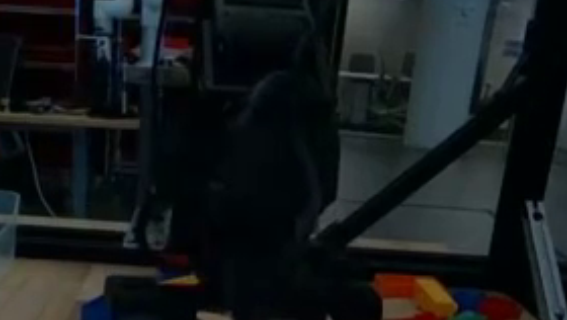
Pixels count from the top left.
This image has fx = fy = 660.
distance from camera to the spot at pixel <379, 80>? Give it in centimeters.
around 450 cm
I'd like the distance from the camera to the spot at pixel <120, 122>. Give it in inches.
around 102 in
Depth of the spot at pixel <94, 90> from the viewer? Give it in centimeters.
around 287 cm
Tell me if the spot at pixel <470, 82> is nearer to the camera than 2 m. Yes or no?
no
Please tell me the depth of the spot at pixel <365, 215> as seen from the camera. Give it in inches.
around 31 in
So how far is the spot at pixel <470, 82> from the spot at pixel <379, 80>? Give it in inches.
around 24 in
